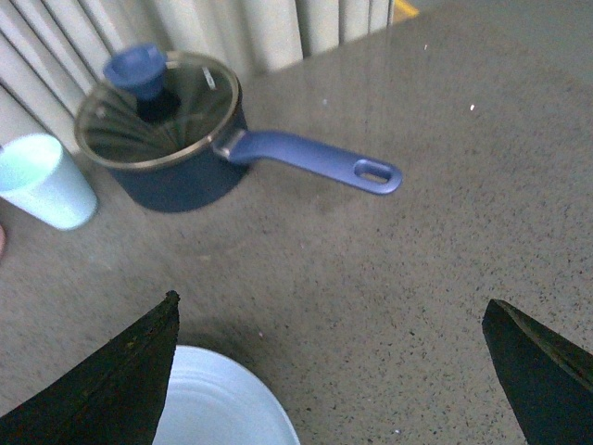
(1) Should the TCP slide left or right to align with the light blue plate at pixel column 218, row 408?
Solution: Left for the light blue plate at pixel column 218, row 408.
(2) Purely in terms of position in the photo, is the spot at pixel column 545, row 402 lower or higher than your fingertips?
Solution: The spot at pixel column 545, row 402 is lower in the photo.
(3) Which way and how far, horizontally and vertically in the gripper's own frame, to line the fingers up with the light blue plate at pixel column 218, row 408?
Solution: Move 0.069 m to the left and 0.193 m down.
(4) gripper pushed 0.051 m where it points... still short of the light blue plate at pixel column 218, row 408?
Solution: yes
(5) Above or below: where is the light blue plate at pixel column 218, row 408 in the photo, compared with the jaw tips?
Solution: In the photo, the light blue plate at pixel column 218, row 408 is below the jaw tips.
